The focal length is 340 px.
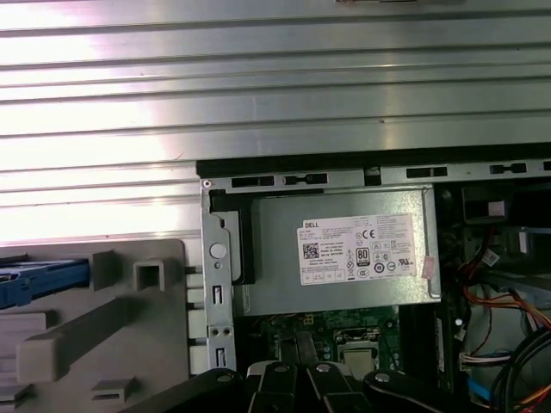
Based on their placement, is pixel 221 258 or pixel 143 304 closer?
pixel 221 258

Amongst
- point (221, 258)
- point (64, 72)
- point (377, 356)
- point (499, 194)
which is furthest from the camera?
point (64, 72)

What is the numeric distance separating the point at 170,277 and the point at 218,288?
6.44 inches

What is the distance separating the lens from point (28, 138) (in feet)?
1.25

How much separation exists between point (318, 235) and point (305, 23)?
28.7 centimetres

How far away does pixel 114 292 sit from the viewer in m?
0.37

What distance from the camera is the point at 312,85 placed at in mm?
390

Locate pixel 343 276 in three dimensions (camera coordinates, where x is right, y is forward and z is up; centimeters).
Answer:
(4.4, 22.3, -4.3)

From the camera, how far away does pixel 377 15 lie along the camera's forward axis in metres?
0.39

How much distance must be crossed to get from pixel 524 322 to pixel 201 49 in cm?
45.5

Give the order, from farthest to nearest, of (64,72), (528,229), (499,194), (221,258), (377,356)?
(64,72) > (377,356) > (528,229) > (499,194) > (221,258)

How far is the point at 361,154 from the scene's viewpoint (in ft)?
0.71

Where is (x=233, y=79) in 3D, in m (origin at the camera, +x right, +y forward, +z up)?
(-0.048, 0.388, 0.150)

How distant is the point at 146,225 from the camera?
379 millimetres

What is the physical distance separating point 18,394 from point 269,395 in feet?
1.29

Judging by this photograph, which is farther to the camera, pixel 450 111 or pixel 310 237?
pixel 450 111

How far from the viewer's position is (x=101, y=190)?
38.0 centimetres

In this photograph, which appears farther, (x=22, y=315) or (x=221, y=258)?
(x=22, y=315)

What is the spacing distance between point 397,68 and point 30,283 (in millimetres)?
417

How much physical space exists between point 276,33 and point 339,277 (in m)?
0.30

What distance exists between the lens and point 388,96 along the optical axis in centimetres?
39.2

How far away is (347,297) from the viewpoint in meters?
0.22

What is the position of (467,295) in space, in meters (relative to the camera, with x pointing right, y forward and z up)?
(0.191, 0.337, -0.085)
